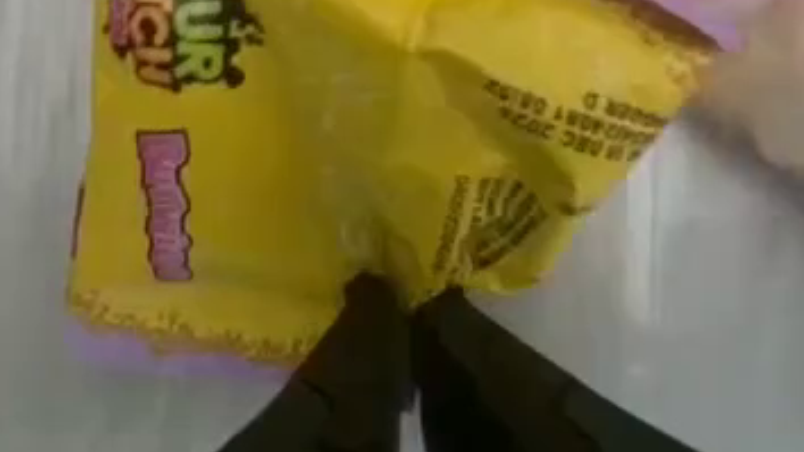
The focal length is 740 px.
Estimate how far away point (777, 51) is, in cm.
9.4
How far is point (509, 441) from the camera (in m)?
0.07
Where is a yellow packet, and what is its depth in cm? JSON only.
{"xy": [389, 87], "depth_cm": 8.9}
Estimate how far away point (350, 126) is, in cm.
9.3
